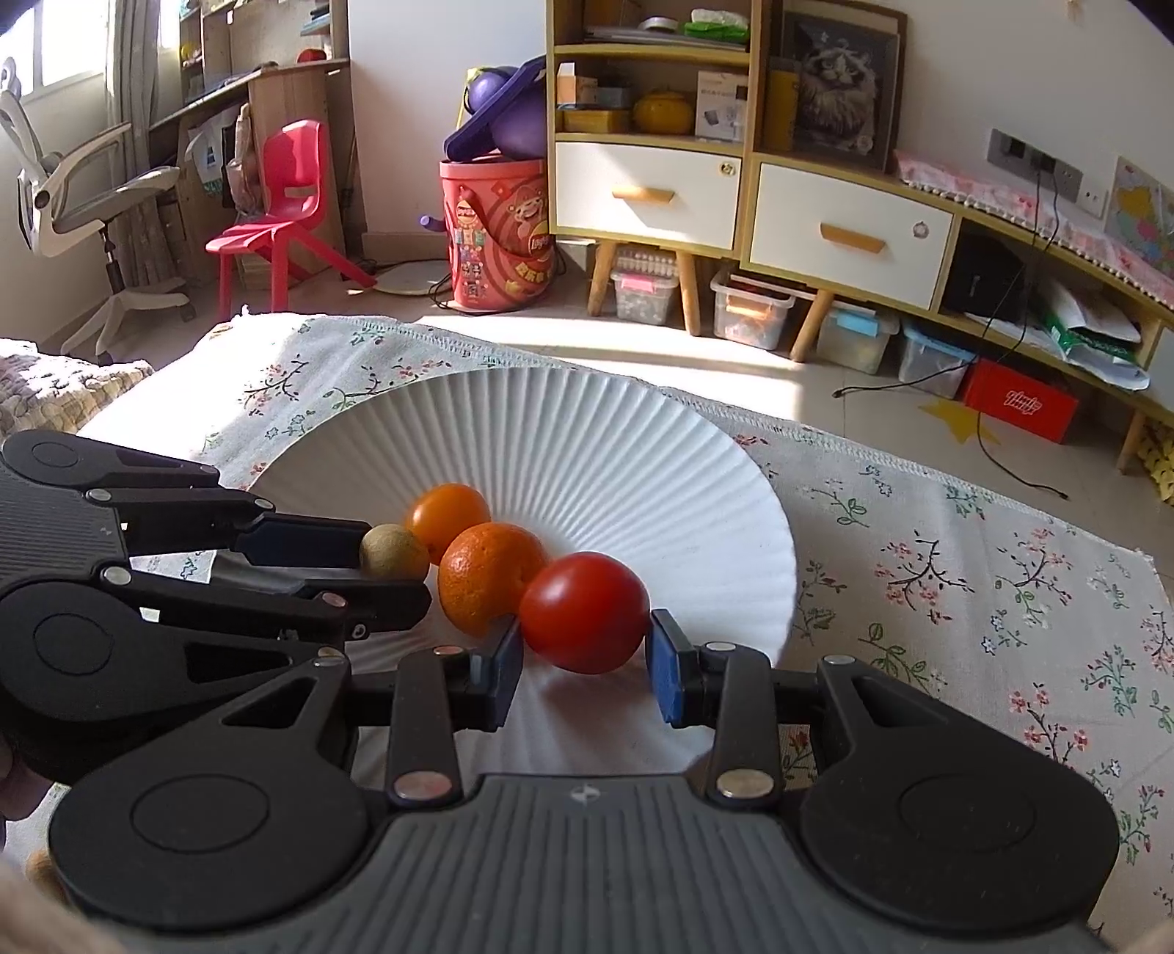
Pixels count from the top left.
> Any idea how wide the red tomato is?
3.1 cm.
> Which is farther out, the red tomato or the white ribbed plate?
The white ribbed plate.
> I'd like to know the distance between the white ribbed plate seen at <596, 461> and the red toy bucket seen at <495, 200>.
99.4 cm.
